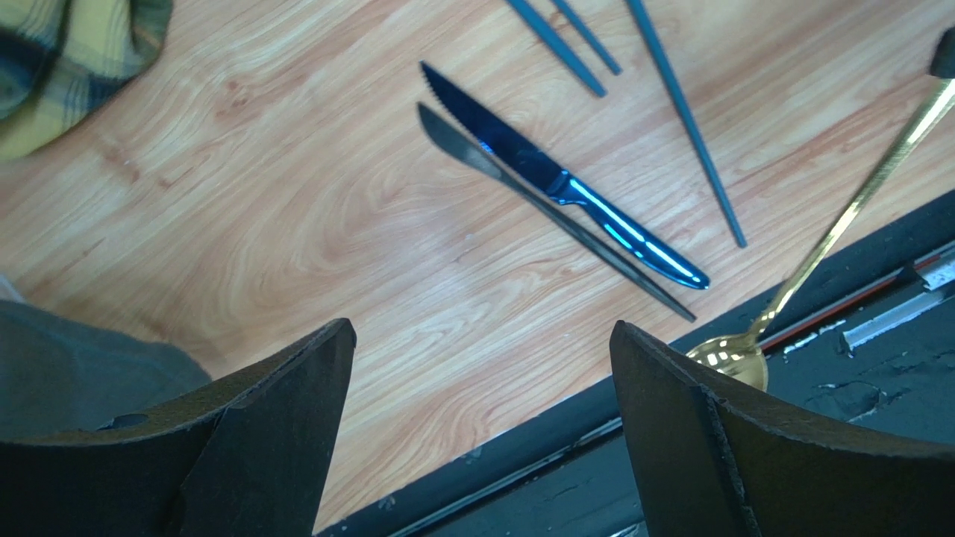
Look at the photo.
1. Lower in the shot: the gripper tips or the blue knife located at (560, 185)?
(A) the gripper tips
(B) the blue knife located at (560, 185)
A
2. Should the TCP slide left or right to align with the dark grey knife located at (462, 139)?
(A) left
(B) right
A
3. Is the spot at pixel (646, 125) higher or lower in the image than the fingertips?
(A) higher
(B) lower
A
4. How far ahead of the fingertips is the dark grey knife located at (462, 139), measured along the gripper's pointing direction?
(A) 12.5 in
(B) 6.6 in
B
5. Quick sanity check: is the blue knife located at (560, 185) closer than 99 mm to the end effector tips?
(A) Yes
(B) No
B
